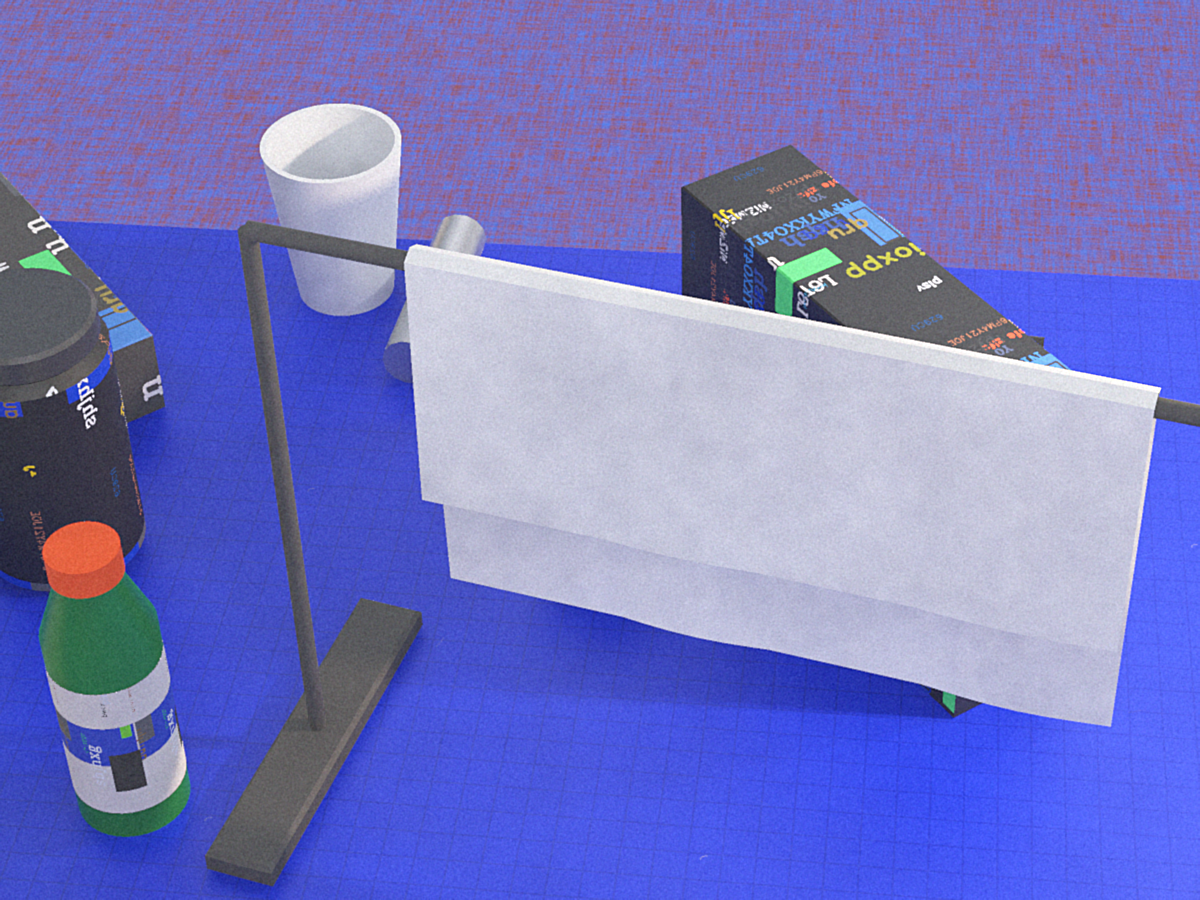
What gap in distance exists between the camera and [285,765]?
1.087 meters

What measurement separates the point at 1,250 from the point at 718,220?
0.402m

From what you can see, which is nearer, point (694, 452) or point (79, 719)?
point (694, 452)

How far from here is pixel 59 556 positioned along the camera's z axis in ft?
3.266

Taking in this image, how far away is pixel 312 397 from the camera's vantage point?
1.291 meters

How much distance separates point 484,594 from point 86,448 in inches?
7.55

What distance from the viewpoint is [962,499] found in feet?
2.914

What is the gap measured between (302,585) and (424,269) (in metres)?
0.192

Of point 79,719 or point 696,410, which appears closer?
point 696,410

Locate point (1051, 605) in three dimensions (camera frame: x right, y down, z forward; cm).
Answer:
(15.9, 5.5, 90.3)

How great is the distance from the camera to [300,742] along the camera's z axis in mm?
1097

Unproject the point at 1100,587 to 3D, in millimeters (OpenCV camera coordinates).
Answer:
(174, 48, 891)

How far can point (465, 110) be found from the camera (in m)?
2.793

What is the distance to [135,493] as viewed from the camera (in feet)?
3.895

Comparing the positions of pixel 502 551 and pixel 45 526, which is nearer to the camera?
pixel 502 551

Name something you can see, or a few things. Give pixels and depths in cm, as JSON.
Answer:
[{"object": "cup", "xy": [336, 202], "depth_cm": 128.4}]

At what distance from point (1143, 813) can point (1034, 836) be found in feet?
0.158

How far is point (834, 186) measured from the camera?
1.145 m
